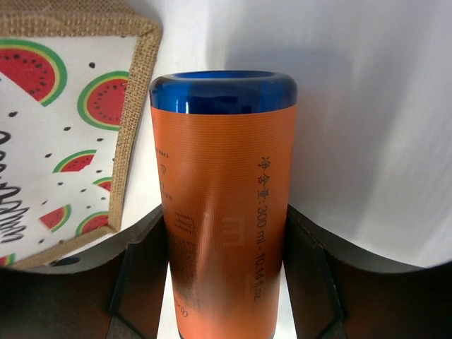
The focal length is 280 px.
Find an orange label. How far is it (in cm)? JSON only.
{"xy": [224, 164], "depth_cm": 9.1}
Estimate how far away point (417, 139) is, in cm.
10.2
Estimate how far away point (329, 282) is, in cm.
6.9
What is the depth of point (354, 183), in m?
0.123
